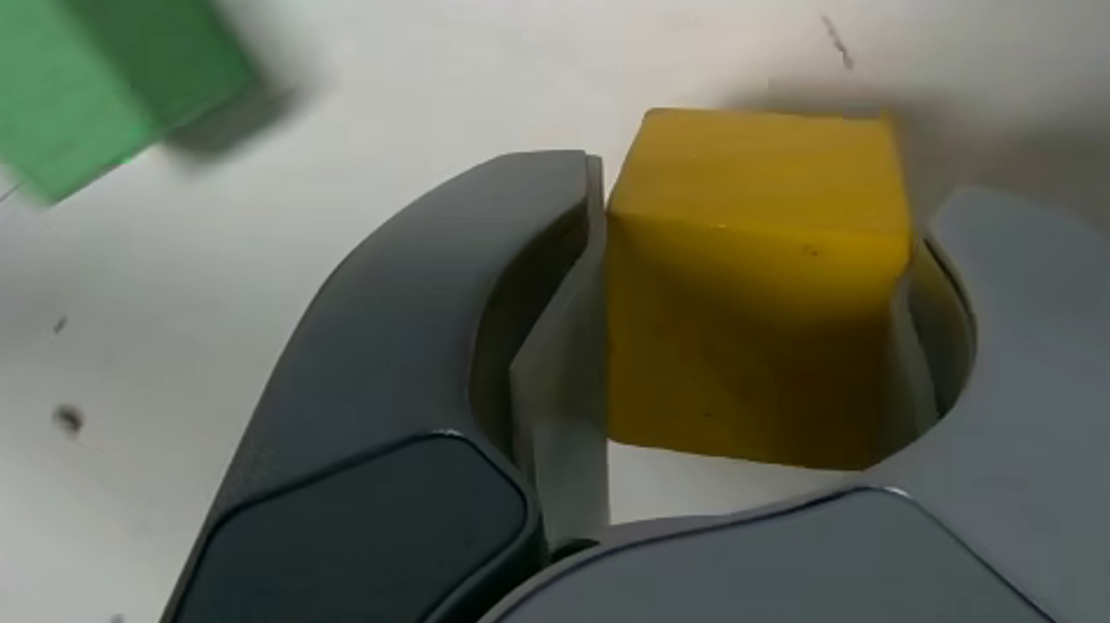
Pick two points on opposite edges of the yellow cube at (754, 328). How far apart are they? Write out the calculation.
True size: about 4.9 cm
Endpoints: (747, 458), (767, 115)
Size in the image = sqrt((767 - 747)^2 + (458 - 115)^2) = 344 px
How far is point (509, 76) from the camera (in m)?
0.182
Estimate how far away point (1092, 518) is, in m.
0.062
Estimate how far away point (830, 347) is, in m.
0.112
